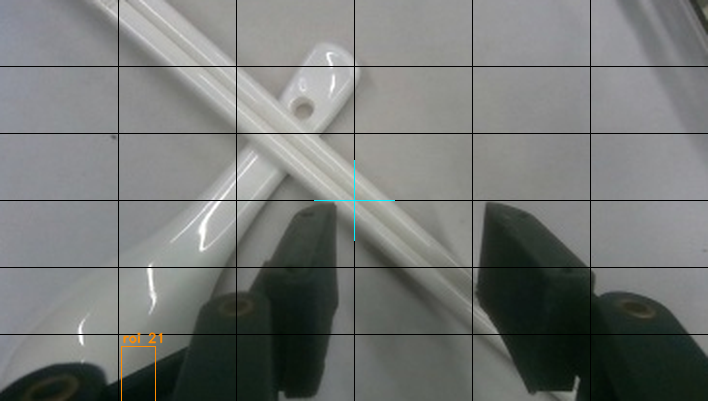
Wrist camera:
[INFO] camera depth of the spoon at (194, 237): 4.5 inches
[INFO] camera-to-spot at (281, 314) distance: 2.7 inches
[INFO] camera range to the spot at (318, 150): 4.9 inches
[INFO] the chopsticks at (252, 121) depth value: 4.9 inches
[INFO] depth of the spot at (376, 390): 4.6 inches
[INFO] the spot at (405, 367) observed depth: 4.6 inches
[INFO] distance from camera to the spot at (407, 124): 5.1 inches
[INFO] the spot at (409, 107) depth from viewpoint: 5.2 inches
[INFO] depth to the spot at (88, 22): 5.2 inches
